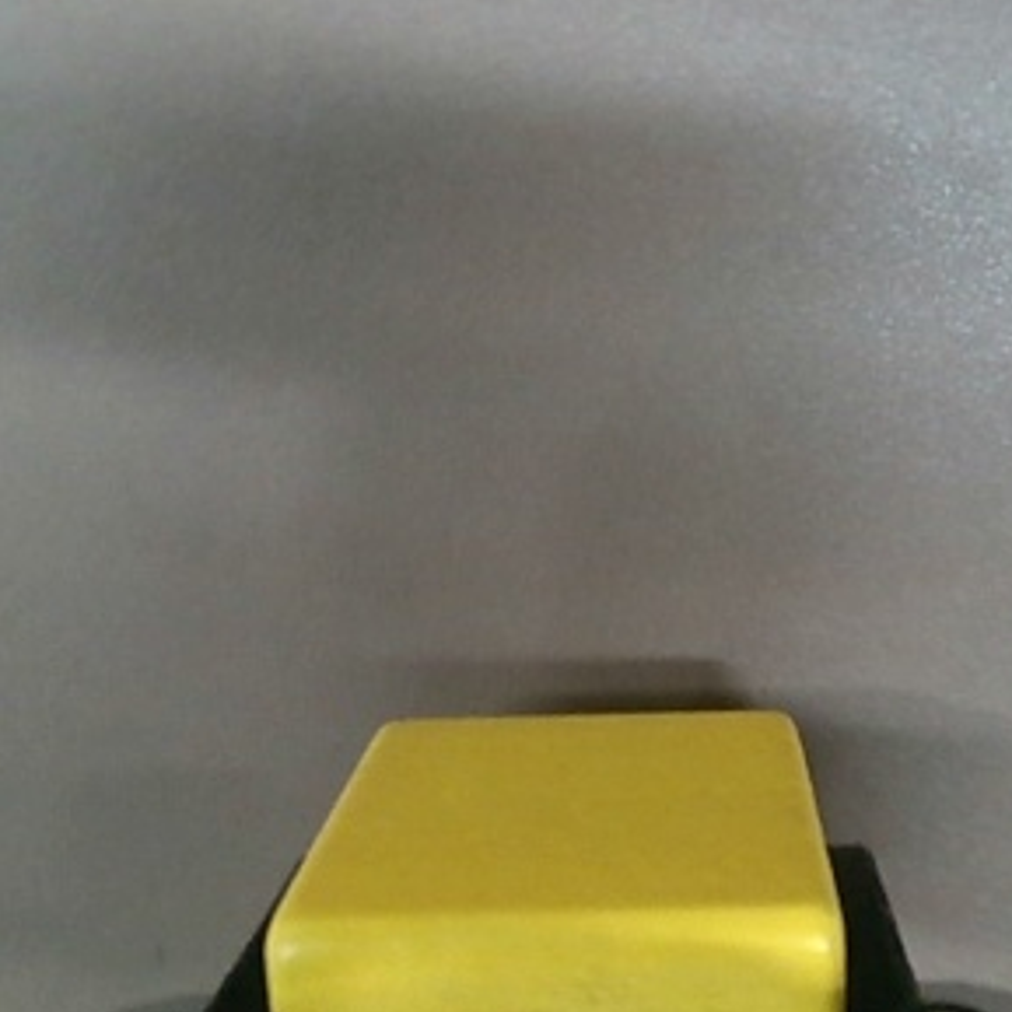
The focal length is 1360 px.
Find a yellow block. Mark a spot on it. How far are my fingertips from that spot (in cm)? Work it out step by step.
Where the fingertips would meet: at (584, 915), depth ≈ 16.4 cm
Yellow block: at (562, 933), depth ≈ 11.8 cm
Ahead = object depth - fingertip depth = 11.8 - 16.4 = -4.6 cm
Right of the fingertips ≈ 0.1 cm
Down from the fingertips ≈ -1.5 cm
Straight-line distance = sqrt(ahead^2 + right^2 + down^2) = sqrt((-4.6)^2 + 0.1^2 + (-1.5)^2) = 4.8 cm
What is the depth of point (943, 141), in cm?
16.8
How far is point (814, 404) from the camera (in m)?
0.173
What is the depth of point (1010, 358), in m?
0.172
